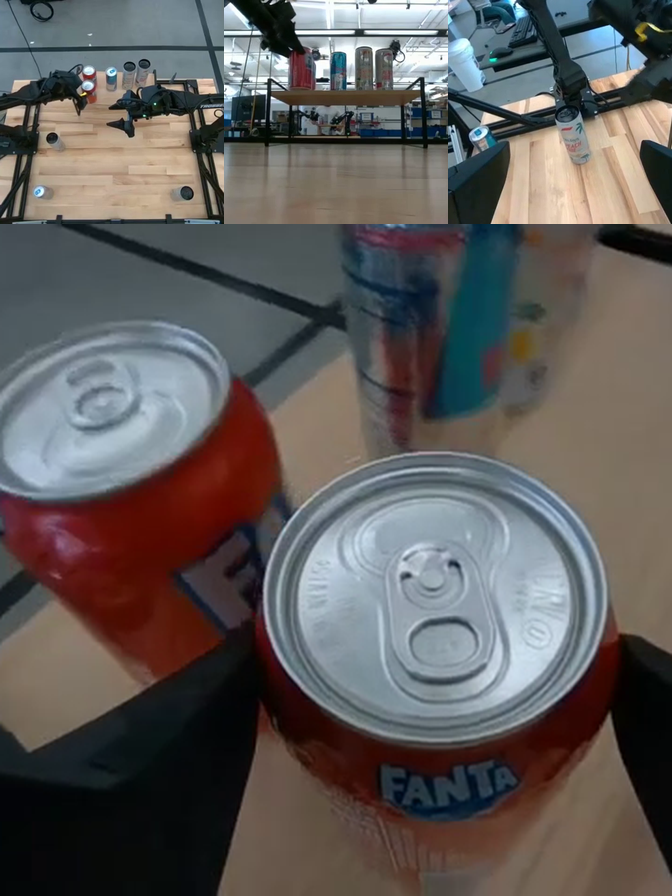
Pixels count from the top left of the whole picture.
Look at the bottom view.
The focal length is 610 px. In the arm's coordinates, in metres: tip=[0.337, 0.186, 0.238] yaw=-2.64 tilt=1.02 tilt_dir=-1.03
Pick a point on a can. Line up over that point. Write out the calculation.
Can: at (433, 606)
Spot straight below the gripper: (449, 672)
Error right in the picture ≈ -0.002 m
Error up in the picture ≈ 0.000 m
Picture right, in the arm's axes = (cos(yaw), sin(yaw)) = (cos(-2.64), sin(-2.64)) = (-0.877, -0.481)
Picture up, in the arm's axes = (-sin(yaw), cos(yaw)) = (0.481, -0.877)
Move = error right * picture right + error up * picture up = -0.002 * (-0.877, -0.481) + 0.000 * (0.481, -0.877) = (0.002, 0.001) m
Goal = tip + move = (0.337, 0.186) + (0.002, 0.001) = (0.339, 0.187) m
Length of the move = sqrt(0.002^2 + 0.001^2) = 0.002 m
Lined up already (within 0.02 m)? 0.002 < 0.02, so yes
